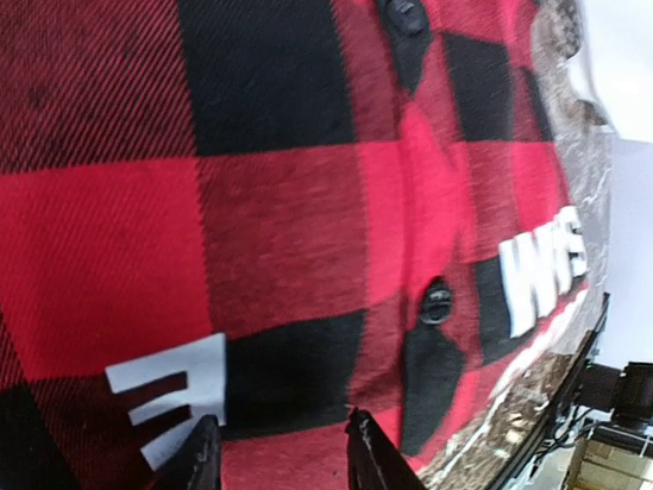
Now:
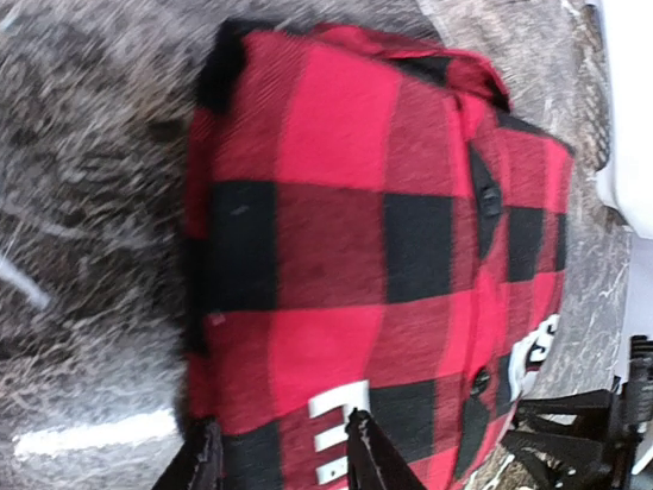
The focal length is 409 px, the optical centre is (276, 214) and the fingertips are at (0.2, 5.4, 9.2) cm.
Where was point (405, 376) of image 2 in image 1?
[298, 307]
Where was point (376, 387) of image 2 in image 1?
[244, 334]
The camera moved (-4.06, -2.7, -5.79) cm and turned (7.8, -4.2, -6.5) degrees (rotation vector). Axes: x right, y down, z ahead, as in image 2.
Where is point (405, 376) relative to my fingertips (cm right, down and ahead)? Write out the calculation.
Same point in image 1: (298, 307)
Lens distortion: too large to triangulate
Depth: about 14.3 cm
Right of the camera: about 4.9 cm
Down from the camera: about 6.2 cm
Offset = (right, down, depth) - fingertips = (4.9, 6.2, 14.3) - (0.2, 5.4, 9.2) = (4.7, 0.8, 5.1) cm
Would the fingertips close on that exact spot? no
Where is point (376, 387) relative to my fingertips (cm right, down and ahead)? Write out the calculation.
Same point in image 1: (244, 334)
Lens distortion: large, but it has little effect on this depth
Corrected for the turn = (244, 334) rotated by (-7.8, 4.2, 6.5) degrees = (256, 394)
Disparity in x = 256 - 376 = -120 px
Pixels from centre = 256 - 276 = -20 px
Depth = (focal length * move right - pixels from centre * move ahead) / disparity = (409 * (-4.06) - (-20) * (-5.79)) / (-120) = (-1660.54 - 115.8) / (-120) = -1776.34 / (-120) = 14.8 cm
Right of the camera: about 3.9 cm
Down from the camera: about 6.8 cm
Offset = (right, down, depth) - fingertips = (3.9, 6.8, 14.8) - (0.2, 5.4, 9.2) = (3.7, 1.4, 5.6) cm
Would the fingertips close on that exact spot? no
